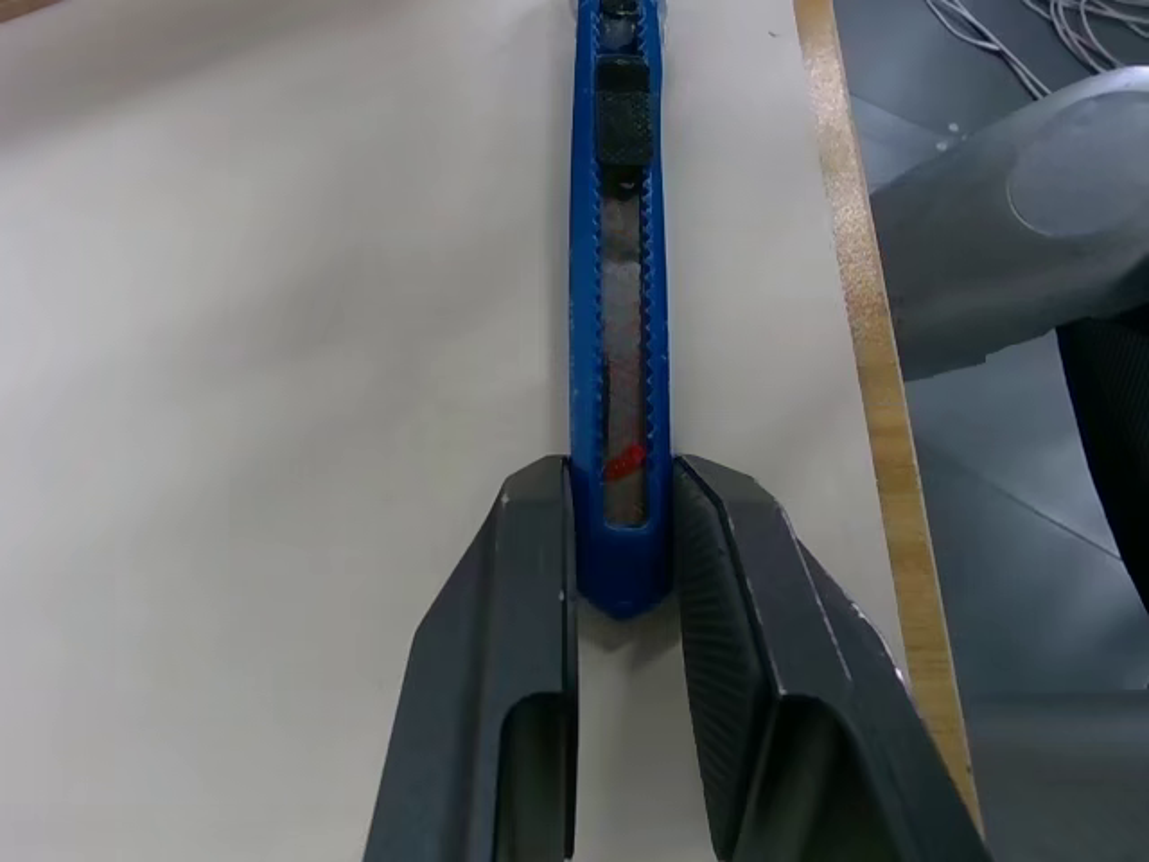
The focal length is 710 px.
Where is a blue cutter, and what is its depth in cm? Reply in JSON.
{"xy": [618, 324], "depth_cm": 10.6}
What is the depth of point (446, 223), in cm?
11.9
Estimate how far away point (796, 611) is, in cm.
6.5
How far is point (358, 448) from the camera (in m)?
0.11
